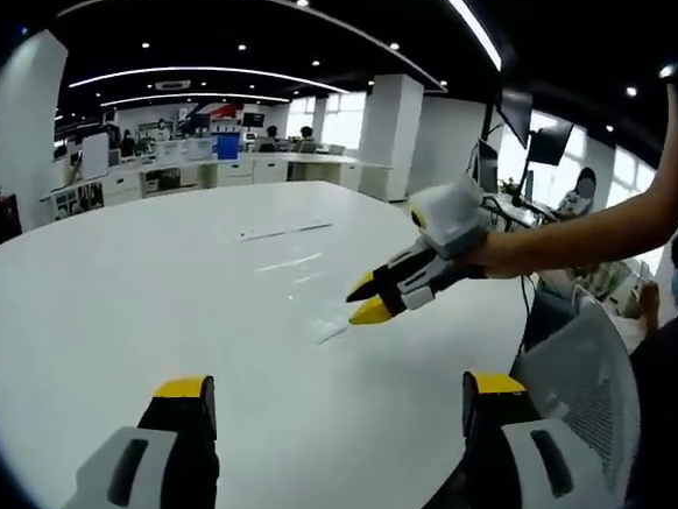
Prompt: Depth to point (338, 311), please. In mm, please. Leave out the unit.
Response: 371

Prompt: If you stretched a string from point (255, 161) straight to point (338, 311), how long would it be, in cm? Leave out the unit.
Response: 240

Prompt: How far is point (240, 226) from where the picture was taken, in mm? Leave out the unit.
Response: 623

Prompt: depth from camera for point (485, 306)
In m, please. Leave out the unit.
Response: 0.43

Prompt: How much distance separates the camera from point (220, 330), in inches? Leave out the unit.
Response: 11

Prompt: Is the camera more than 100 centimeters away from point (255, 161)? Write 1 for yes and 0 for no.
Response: 1

